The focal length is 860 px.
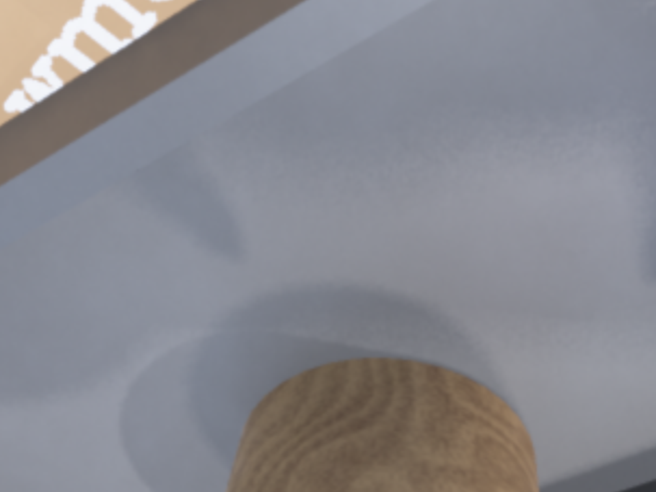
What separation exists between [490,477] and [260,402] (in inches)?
1.74

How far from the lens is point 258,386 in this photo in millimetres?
157

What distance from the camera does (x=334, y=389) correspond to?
0.144 metres

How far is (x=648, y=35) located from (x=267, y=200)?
0.198ft

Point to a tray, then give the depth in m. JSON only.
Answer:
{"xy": [473, 224], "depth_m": 0.130}

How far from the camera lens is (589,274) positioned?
133mm

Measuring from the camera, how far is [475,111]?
0.391 ft

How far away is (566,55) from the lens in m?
0.112

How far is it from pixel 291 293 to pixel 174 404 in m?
0.035

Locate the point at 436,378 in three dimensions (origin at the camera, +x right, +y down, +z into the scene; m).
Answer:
(0.018, 0.022, 0.145)

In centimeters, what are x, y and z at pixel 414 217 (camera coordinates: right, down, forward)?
(1.3, -0.4, 13.1)

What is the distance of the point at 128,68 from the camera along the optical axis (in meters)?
0.107

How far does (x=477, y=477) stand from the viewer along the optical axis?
0.132 metres

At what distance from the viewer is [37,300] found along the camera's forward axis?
151 millimetres
